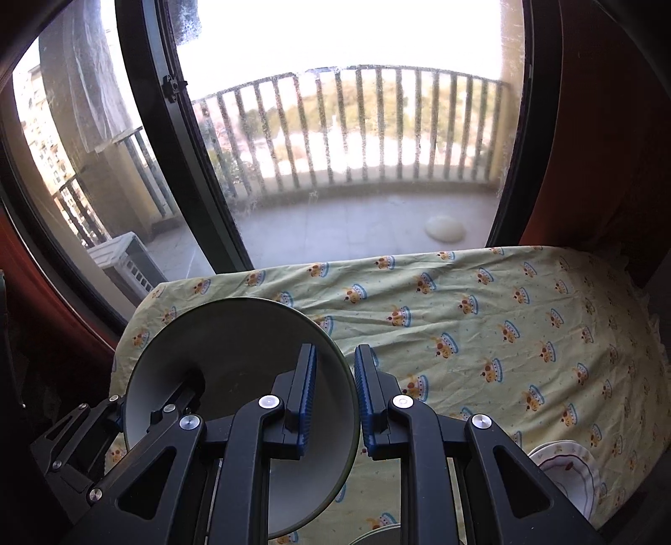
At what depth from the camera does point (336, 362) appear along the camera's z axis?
0.369 ft

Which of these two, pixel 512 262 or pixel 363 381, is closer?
pixel 363 381

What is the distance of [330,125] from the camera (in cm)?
45.5

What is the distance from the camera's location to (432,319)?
1.173ft

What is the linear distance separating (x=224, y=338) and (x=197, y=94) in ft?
1.651

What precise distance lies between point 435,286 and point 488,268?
0.121 m

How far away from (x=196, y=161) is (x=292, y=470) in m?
0.543

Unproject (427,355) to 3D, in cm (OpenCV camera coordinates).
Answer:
(12.6, 9.1, 32.3)

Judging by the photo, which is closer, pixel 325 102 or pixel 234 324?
pixel 234 324

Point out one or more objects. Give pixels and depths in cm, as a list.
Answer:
- crown-patterned yellow-clothed table (481, 319): 34.5 cm

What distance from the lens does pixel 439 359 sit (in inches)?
12.49

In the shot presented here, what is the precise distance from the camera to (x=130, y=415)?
9.2 cm

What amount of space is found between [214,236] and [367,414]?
57.5cm

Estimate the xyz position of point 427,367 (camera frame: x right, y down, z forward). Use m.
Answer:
(0.124, 0.105, 0.312)

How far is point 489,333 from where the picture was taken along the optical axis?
330 millimetres

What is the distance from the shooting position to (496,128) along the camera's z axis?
0.423 meters

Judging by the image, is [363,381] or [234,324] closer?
[363,381]

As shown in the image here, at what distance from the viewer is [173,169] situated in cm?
40.1
